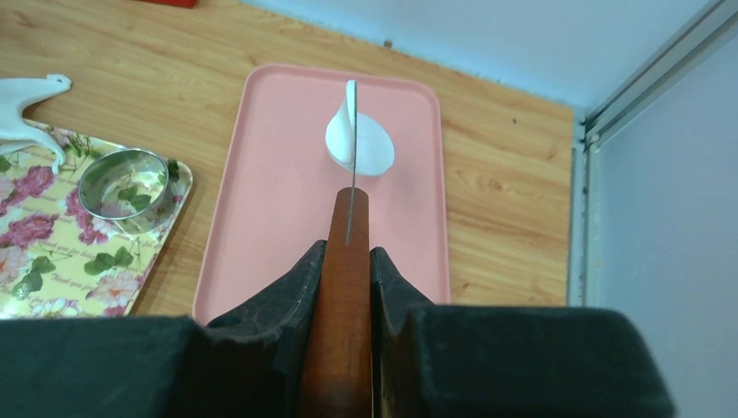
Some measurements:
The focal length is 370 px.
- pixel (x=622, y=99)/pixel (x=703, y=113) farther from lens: Pixel (x=622, y=99).
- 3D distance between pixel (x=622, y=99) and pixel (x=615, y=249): 18.8 centimeters.
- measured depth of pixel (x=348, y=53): 46.6 centimeters.
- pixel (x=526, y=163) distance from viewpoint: 43.0 centimeters.
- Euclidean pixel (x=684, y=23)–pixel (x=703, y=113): 10.4 centimeters.
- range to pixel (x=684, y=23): 37.9 centimeters.
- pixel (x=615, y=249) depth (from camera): 40.6 centimeters.
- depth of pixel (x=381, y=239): 36.1 centimeters.
